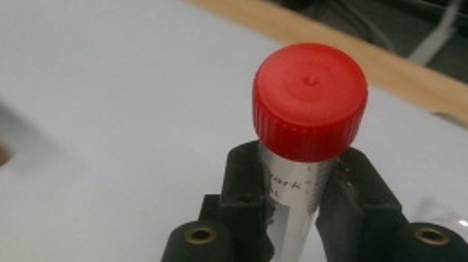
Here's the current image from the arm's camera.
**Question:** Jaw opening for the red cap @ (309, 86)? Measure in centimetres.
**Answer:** Around 1.9 cm across.

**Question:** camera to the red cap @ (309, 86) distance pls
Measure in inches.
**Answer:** That's 2.7 in.

